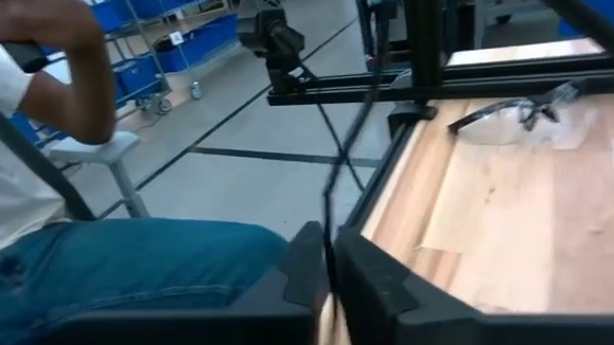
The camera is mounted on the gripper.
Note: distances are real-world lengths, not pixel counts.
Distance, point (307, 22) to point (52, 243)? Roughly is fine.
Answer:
~460 centimetres
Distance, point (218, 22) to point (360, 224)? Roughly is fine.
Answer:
~384 centimetres
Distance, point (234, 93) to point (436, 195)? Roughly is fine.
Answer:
~306 centimetres
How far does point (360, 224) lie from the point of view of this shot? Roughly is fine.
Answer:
~32 centimetres
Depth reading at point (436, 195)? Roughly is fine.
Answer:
~32 centimetres
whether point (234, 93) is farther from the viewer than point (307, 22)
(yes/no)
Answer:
No
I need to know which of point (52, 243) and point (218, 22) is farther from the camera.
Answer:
Point (218, 22)
